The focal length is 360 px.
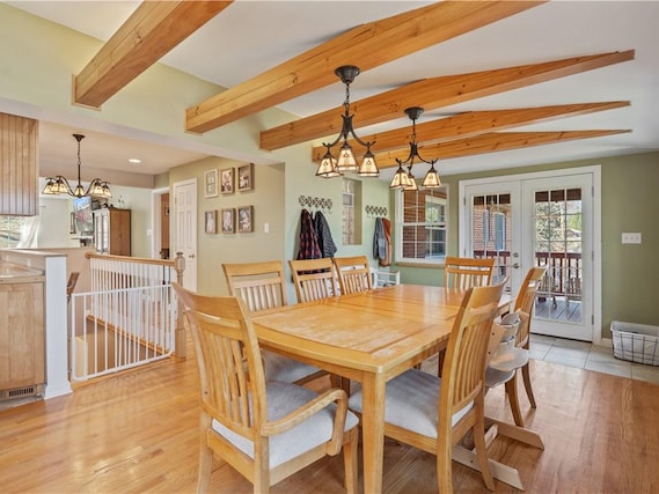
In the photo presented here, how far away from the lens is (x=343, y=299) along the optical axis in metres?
2.54

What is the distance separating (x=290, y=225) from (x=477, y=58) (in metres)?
2.39

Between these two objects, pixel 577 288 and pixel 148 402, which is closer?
pixel 148 402

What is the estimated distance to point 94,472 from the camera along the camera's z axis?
69.7 inches

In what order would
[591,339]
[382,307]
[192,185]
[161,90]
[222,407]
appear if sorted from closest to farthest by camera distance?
1. [222,407]
2. [382,307]
3. [161,90]
4. [591,339]
5. [192,185]

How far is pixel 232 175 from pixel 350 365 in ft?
12.6

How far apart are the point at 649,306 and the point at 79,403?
17.5ft

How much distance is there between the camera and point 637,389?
110 inches

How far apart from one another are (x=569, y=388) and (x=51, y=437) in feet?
11.8

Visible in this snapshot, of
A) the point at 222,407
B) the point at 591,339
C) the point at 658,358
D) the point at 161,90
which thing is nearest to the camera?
the point at 222,407

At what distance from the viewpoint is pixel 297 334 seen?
1612 mm

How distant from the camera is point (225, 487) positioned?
168cm

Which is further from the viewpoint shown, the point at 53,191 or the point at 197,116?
the point at 53,191

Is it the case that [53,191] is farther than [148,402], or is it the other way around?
[53,191]

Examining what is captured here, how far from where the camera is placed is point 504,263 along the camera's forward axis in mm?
4715

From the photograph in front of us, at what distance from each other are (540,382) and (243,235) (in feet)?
11.3

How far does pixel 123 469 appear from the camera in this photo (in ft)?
5.87

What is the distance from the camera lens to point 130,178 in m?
6.19

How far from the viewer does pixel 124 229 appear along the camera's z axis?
7.05 metres

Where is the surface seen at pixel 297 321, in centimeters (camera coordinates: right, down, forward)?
(-17, 39, 187)

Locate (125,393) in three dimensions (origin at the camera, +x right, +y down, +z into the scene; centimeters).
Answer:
(-150, 108, 263)

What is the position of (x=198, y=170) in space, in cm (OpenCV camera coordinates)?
(-195, -114, 530)

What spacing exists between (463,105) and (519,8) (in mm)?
1638
